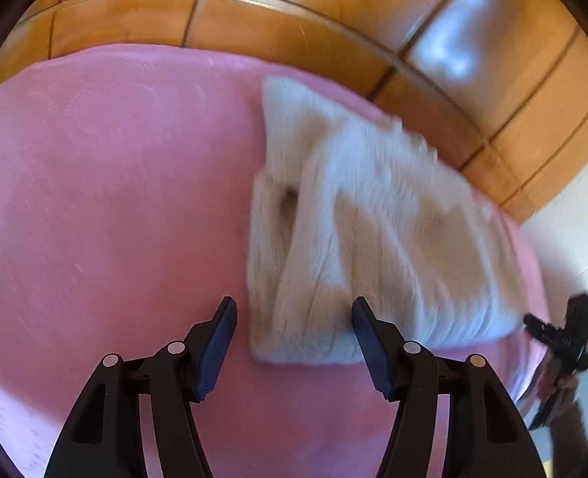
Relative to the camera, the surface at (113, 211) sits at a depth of 4.6 in.
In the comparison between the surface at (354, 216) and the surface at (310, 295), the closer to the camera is the surface at (310, 295).
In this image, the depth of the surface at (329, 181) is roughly 6.1 in.
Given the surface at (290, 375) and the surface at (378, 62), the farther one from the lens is the surface at (378, 62).
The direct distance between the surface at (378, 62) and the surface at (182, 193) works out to 18.2 in.
